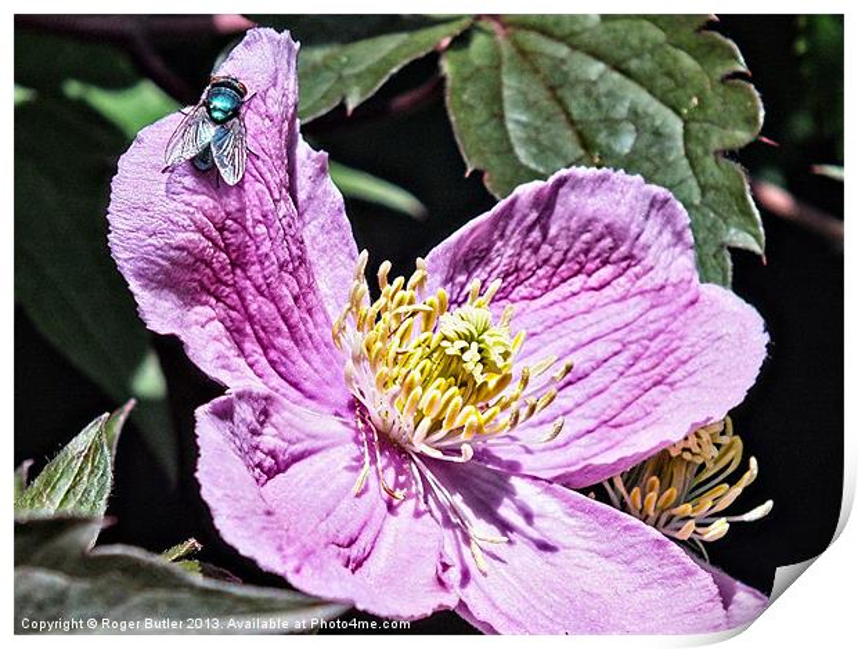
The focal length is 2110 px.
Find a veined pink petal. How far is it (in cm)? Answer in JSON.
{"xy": [241, 242], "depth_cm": 18.0}
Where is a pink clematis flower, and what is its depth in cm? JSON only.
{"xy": [436, 378], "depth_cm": 18.6}
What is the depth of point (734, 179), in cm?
19.1
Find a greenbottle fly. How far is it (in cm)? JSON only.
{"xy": [213, 132], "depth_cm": 17.9}
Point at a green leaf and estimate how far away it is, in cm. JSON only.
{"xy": [82, 260], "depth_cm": 20.3}
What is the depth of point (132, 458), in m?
0.195
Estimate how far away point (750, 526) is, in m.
0.192
